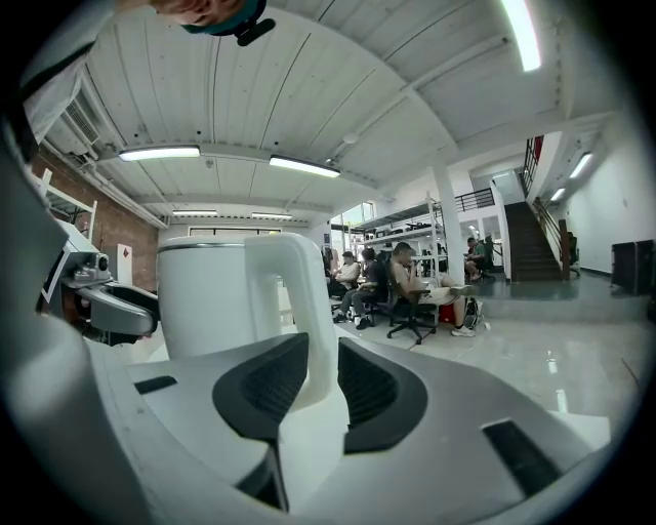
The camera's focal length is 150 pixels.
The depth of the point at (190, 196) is 2.21 m.
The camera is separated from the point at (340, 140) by 1.55 m.
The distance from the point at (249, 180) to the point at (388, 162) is 2.24 m.
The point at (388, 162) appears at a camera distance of 1.95 m.
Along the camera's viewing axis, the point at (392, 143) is 1.55 m out.
